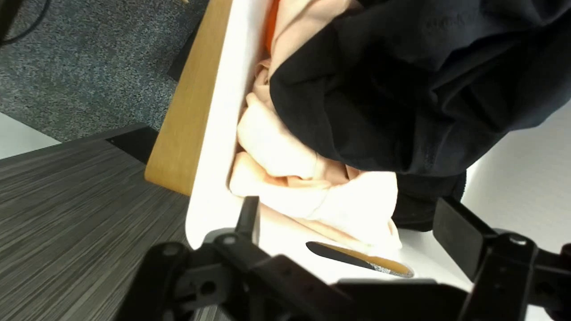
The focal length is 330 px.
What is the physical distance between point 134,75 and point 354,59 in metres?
0.966

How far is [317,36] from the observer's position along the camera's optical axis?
27.3 cm

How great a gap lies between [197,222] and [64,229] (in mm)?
363

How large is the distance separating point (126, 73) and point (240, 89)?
92.3 centimetres

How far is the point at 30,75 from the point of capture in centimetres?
103.5

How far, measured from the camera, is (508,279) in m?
0.088

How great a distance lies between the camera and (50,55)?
1.020m

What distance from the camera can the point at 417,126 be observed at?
0.228m

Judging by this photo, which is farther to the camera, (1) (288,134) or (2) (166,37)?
(2) (166,37)

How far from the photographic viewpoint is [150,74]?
1.025 meters

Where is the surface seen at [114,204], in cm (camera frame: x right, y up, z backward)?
(-30.7, -7.5, -58.3)

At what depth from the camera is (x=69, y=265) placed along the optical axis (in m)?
0.427

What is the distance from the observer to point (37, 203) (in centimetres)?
48.1

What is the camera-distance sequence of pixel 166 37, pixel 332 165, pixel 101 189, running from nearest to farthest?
pixel 332 165 → pixel 101 189 → pixel 166 37

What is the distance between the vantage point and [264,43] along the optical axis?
0.990 feet

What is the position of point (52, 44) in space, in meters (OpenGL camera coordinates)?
(-0.724, 0.366, -1.013)

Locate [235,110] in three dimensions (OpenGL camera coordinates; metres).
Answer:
(-0.040, 0.041, -0.254)

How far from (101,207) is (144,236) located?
0.087 meters

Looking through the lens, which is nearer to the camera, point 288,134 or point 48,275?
point 288,134

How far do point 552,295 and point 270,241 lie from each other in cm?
19.0

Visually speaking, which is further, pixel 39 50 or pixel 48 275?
pixel 39 50

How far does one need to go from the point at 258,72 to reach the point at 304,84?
0.050 m

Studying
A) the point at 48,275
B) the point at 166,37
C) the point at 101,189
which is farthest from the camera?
the point at 166,37
